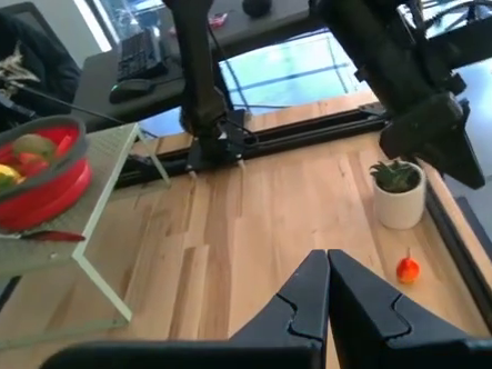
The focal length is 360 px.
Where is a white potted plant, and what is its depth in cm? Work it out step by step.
Position in the image: (399, 176)
Edges: (374, 197), (425, 192)
Apparent span = sqrt((425 - 374)^2 + (197 - 192)^2) = 51 px
Real span ≈ 7.2 cm
Distance = focal length * real span / apparent span = 360 * 7.2 / 51 = 50.8 cm
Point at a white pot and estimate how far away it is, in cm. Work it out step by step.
Position in the image: (399, 207)
Edges: (374, 196), (424, 196)
Apparent span = 424 - 374 = 50 px
Real span ≈ 7.2 cm
Distance = focal length * real span / apparent span = 360 * 7.2 / 50 = 51.8 cm
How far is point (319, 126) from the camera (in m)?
0.80
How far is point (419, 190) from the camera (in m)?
0.51
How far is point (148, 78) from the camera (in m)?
1.04
